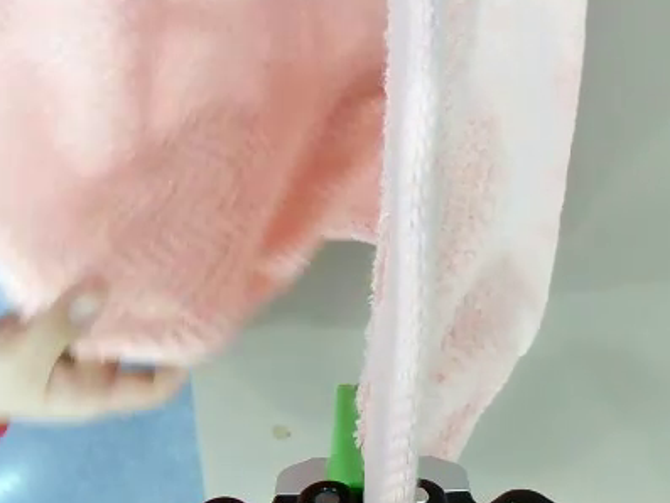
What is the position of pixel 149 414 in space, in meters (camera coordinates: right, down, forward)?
(-0.594, 0.513, 1.842)

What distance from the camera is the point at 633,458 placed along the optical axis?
19.23 inches

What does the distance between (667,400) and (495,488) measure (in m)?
0.18

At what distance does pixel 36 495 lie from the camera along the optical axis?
7.109 feet

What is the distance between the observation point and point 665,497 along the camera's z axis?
0.48 m

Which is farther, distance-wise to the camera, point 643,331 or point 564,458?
point 564,458

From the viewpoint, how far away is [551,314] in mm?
487

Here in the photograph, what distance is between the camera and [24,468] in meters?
2.15

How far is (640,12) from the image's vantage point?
1.353 feet

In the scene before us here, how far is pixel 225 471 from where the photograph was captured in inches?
25.33

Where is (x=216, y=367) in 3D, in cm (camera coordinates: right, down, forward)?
(-12.2, 11.8, 61.4)

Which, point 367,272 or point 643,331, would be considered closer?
point 643,331

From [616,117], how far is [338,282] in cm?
27.8

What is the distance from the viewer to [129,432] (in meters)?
1.89

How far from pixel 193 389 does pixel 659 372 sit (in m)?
0.46

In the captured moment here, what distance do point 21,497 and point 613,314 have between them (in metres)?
2.54
